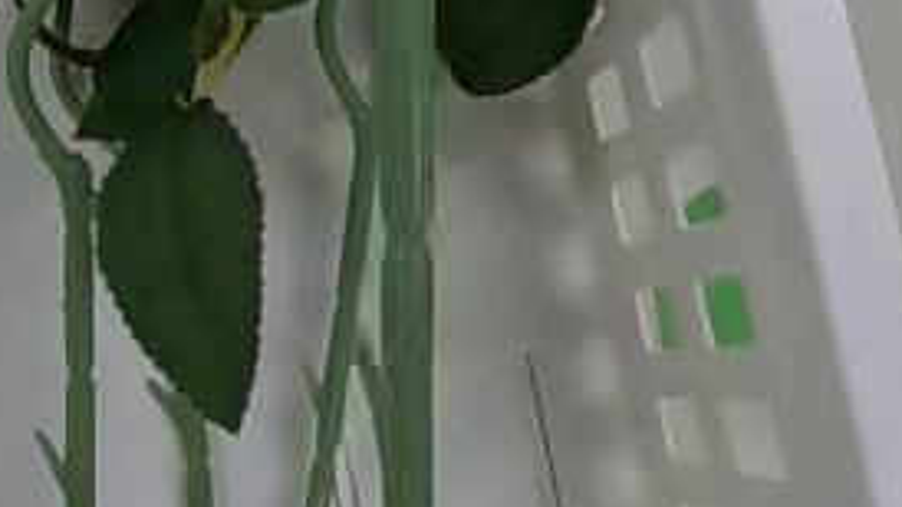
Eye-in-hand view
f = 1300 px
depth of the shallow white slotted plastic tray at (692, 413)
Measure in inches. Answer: 10.7 inches.
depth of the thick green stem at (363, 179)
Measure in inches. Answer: 12.3 inches.
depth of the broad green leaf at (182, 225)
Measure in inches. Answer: 9.2 inches.
